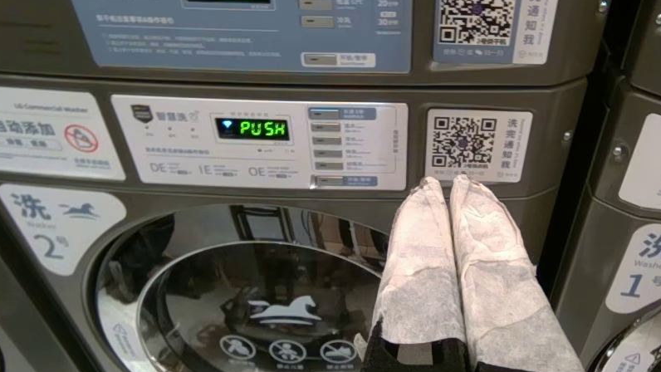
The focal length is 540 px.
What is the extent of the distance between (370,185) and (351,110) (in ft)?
0.307

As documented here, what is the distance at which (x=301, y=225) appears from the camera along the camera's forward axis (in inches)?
25.06

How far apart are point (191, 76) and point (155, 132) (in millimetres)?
81

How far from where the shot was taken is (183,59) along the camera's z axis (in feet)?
1.667

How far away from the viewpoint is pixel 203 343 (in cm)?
82.4

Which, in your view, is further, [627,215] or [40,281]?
[40,281]

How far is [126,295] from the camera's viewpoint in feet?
2.508

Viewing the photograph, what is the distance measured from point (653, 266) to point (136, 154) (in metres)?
0.575

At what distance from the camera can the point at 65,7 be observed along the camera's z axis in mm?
495

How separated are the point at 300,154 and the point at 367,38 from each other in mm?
144

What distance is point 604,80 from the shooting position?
0.532 metres

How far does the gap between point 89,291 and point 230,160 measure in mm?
338

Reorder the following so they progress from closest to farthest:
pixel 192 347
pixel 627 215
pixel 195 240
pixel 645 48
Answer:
pixel 645 48 → pixel 627 215 → pixel 195 240 → pixel 192 347

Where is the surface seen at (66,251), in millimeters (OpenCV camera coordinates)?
(-324, 82, 715)

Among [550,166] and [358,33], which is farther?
[550,166]

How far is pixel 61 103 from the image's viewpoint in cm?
56.5

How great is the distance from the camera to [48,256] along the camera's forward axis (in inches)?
28.72

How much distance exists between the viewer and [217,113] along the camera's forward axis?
1.778 ft

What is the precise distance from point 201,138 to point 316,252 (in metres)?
0.204

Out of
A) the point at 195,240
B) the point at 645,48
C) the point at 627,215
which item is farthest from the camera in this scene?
the point at 195,240

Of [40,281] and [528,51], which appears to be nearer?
[528,51]

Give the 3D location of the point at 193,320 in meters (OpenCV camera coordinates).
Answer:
(-0.193, 0.192, 0.795)

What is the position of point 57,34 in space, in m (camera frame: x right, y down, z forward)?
(-0.234, -0.131, 0.514)
